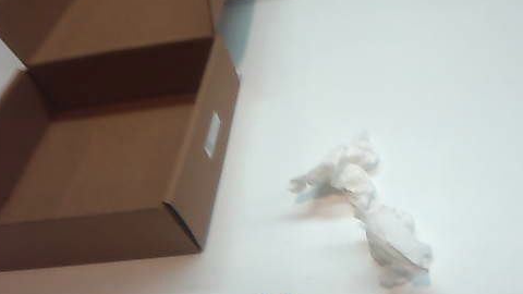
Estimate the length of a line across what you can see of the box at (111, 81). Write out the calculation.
Real size: about 21.1 cm
Endpoints: (14, 81), (238, 82)
Apparent size = sqrt((238 - 14)^2 + (82 - 81)^2) = 224 px
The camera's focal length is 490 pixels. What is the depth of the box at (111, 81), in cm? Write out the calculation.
Depth = focal length * real size / apparent size = 490 * 21.1 / 224 = 46.2 cm
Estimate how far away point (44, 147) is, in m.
0.478
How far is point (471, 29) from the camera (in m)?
0.466
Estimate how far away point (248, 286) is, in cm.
33.4
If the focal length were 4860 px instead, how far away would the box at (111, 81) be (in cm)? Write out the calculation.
Depth = focal length * real size / apparent size = 4860 * 21.1 / 224 = 457.8 cm
